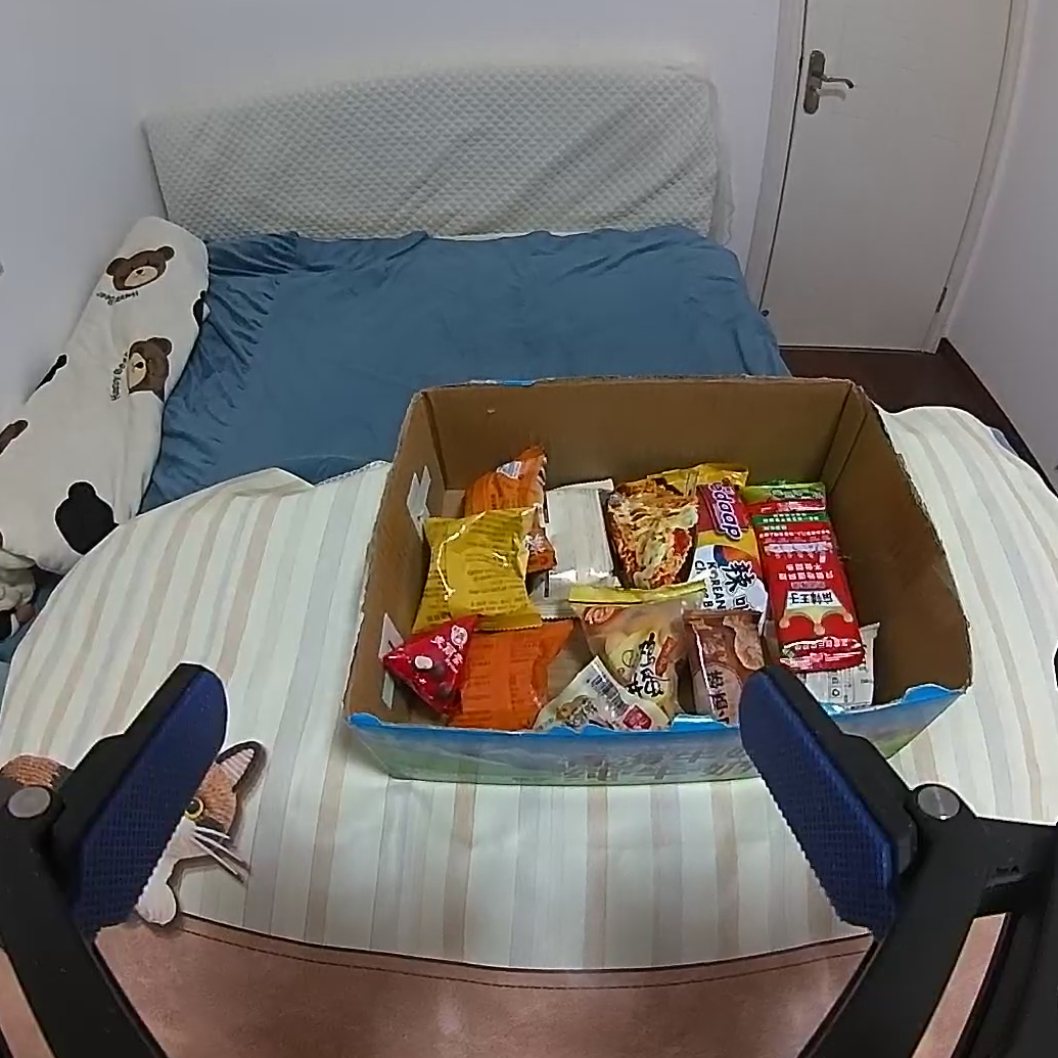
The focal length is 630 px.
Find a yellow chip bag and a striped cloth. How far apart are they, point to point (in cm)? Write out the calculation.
Yellow chip bag: at (481, 567), depth ≈ 40.0 cm
Striped cloth: at (231, 588), depth ≈ 46.0 cm
Gap across the image ≈ 19.6 cm
Depth gap = 46.0 - 40.0 = 6.0 cm
Straight-line distance = sqrt(gap across the image^2 + depth gap^2) = sqrt(19.6^2 + 6.0^2) = 20.5 cm
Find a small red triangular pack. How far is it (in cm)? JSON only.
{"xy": [432, 659], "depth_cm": 35.6}
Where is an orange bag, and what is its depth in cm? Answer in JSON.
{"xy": [512, 486], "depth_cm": 44.8}
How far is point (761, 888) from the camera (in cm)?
28.9
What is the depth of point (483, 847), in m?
0.325
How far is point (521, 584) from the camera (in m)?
0.396
